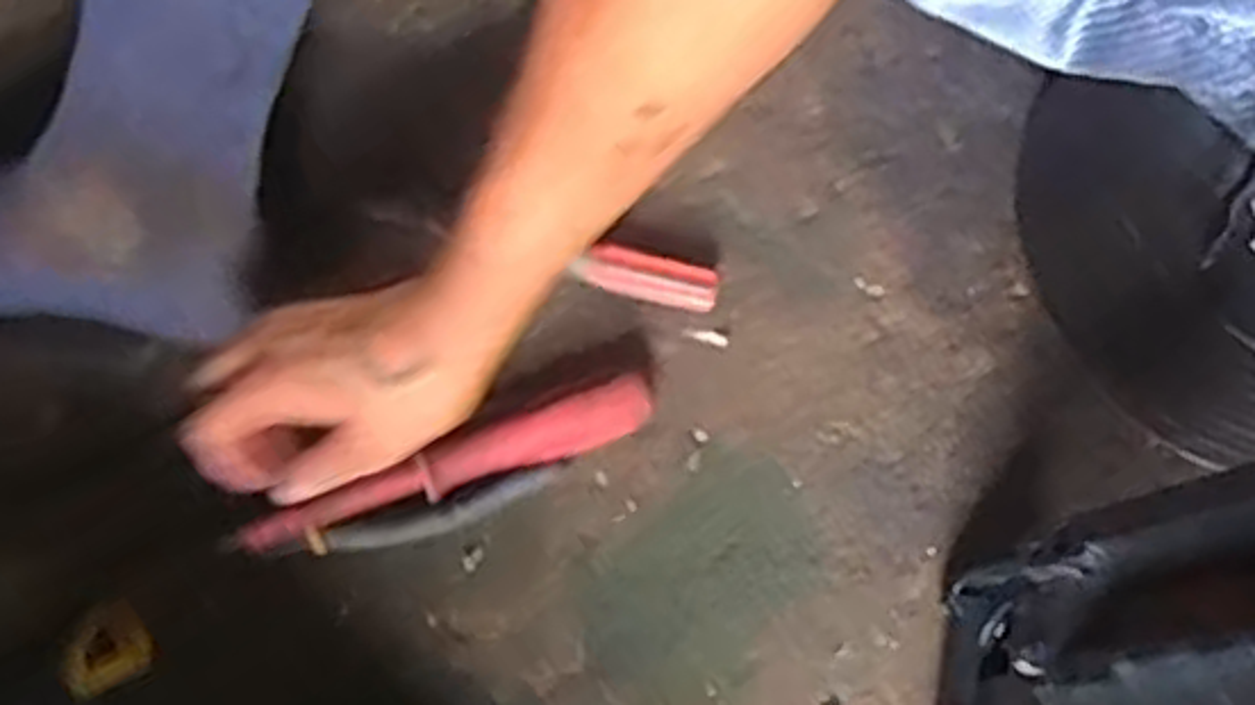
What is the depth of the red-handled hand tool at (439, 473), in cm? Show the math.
Opposite edges: (249, 552), (646, 381)
Physical span across the line of sight ≈ 20.4 cm
Span in pixels = sqrt((646 - 249)^2 + (552 - 381)^2) = 432 px
Focal length ≈ 1310 px
Distance = focal length * physical span / span in pixels = 1310 * 20.4 / 432 = 61.9 cm
